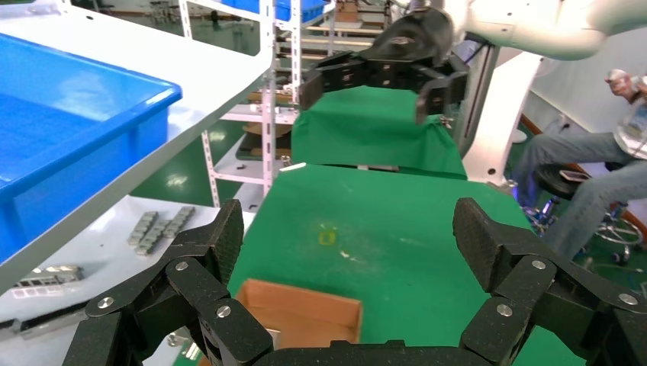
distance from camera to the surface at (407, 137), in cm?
It's about 138.4 cm away.
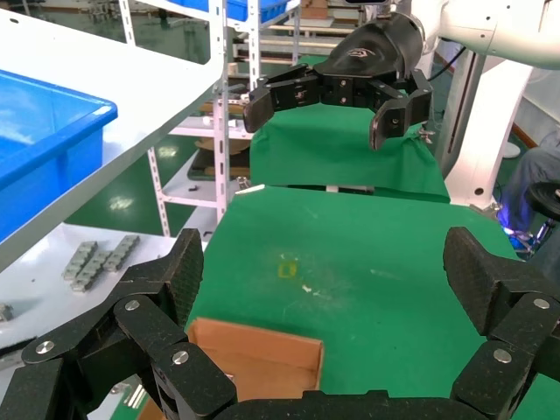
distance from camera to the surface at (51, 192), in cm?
It's about 33.0 cm away.
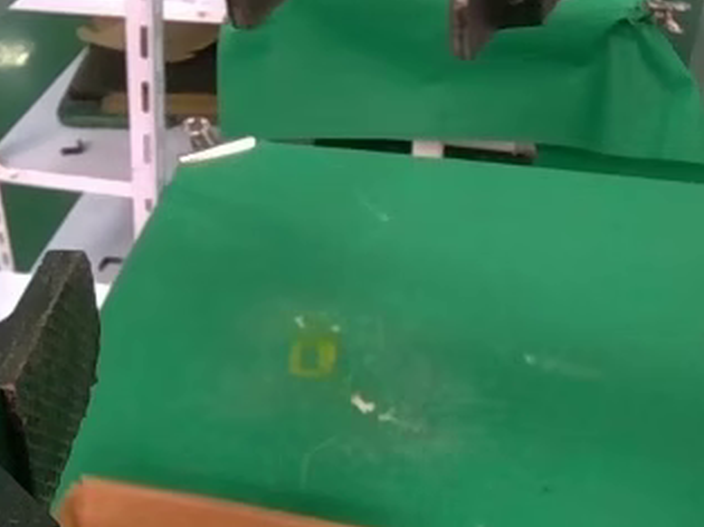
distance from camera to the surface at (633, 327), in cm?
It's about 75.1 cm away.
